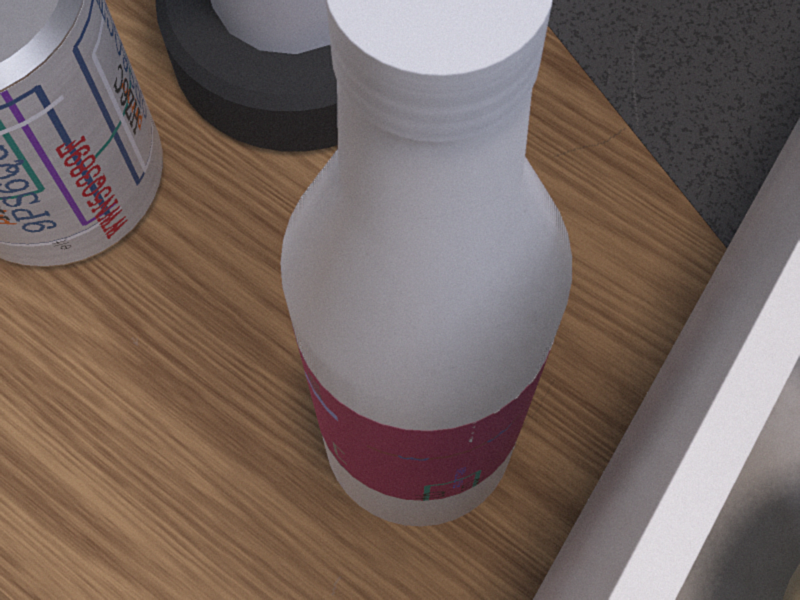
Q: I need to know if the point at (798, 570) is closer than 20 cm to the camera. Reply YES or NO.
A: NO.
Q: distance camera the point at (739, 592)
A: The camera is 34.1 cm from the point at (739, 592).
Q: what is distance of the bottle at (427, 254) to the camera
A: The bottle at (427, 254) sits about 19.2 cm away.
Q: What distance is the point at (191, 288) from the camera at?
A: Estimated at 38.1 cm.
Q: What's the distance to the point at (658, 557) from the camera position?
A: Around 13.1 cm.
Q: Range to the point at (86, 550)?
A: 35.0 cm from the camera.
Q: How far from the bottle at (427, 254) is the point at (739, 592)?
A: Somewhere around 20.2 cm.
